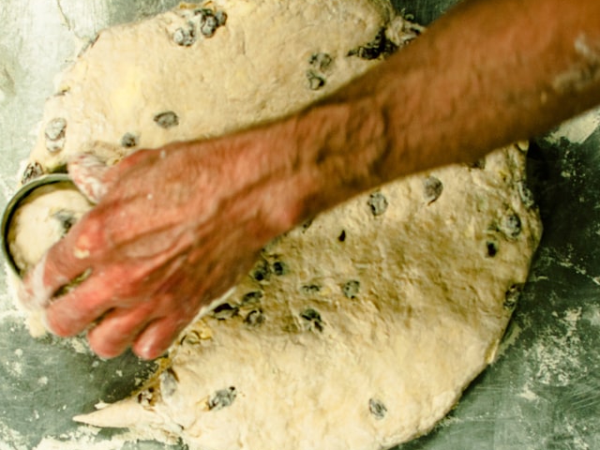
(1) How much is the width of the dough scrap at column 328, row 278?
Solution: Around 36.0 centimeters
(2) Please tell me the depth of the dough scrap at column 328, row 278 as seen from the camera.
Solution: Around 60.1 centimeters
